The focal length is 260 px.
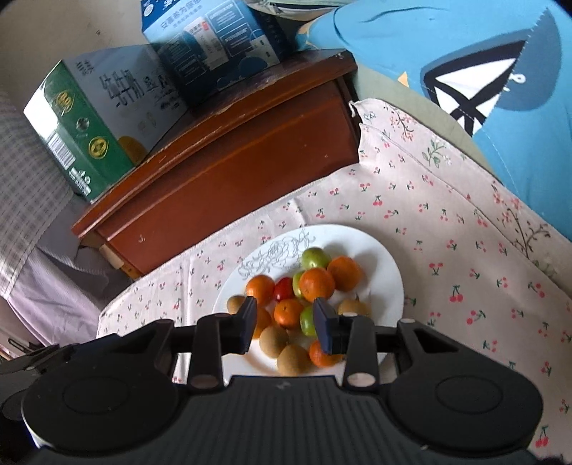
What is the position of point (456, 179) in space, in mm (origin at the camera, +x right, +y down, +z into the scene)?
(153, -54, 193)

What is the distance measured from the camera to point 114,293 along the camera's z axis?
0.580 m

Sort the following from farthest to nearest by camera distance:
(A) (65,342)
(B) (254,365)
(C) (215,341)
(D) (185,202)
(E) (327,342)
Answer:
1. (A) (65,342)
2. (D) (185,202)
3. (B) (254,365)
4. (E) (327,342)
5. (C) (215,341)

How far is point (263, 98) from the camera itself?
28.9 centimetres

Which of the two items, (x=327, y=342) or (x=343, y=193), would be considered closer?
(x=327, y=342)

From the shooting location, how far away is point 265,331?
231mm

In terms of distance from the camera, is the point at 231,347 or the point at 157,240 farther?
the point at 157,240

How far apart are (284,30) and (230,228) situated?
0.414 metres

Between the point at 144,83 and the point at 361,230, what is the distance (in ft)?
1.460

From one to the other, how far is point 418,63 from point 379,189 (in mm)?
183

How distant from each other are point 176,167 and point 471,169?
0.340m

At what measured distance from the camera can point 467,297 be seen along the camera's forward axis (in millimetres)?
187

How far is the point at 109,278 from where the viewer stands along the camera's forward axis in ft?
1.869

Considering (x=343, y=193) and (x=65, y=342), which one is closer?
(x=343, y=193)

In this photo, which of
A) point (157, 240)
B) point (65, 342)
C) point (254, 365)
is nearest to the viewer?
point (254, 365)

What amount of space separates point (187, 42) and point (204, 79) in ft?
0.315

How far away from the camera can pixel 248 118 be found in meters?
0.301

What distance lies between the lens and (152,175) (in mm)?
318

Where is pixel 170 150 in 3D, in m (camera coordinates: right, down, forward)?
(-0.142, -0.114, 0.304)

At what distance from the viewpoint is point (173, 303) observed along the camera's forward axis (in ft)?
1.190

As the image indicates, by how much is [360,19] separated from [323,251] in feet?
0.819

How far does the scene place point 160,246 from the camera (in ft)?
1.350

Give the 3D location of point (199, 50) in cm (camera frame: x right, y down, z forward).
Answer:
(-16.8, -38.4, 42.0)
